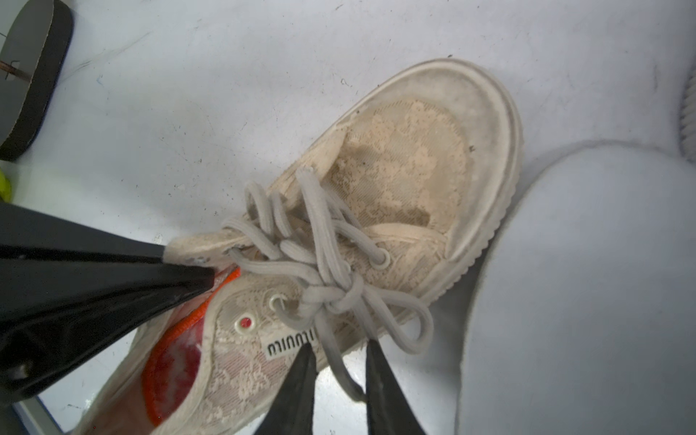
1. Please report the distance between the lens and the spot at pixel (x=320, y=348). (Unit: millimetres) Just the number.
108
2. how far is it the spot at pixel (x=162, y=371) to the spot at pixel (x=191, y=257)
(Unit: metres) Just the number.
0.062
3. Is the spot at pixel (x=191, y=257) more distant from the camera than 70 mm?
Yes
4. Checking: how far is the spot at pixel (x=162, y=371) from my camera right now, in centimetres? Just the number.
12.6
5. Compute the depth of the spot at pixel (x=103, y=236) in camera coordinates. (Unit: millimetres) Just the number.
98
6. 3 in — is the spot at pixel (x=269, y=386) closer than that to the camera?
No
